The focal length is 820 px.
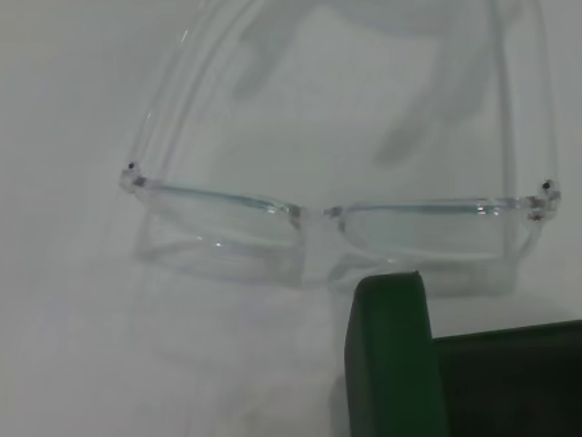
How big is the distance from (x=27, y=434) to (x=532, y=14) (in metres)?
0.250

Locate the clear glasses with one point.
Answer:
[340, 214]

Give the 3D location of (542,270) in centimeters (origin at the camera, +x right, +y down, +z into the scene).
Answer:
(8.2, 1.7, 27.9)

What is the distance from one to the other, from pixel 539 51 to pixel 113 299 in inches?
7.40

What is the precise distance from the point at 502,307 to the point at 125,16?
0.221 metres

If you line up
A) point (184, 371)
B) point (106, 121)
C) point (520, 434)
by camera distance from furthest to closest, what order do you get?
point (106, 121) > point (184, 371) > point (520, 434)

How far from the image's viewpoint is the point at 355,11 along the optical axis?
346 mm

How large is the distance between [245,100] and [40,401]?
0.146 meters

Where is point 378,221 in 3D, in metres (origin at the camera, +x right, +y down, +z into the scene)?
(0.032, 0.001, 0.302)

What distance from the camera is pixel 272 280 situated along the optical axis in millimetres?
305

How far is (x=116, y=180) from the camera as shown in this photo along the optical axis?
34.5 cm

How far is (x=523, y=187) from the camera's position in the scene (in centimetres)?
29.3

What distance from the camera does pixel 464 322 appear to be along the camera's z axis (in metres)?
0.279

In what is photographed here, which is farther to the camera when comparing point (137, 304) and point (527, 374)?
point (137, 304)

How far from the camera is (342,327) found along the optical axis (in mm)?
290

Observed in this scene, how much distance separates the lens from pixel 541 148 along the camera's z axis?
297 millimetres

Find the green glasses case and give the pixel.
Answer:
[483, 409]

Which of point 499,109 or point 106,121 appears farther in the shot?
point 106,121

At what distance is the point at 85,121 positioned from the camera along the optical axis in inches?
14.32
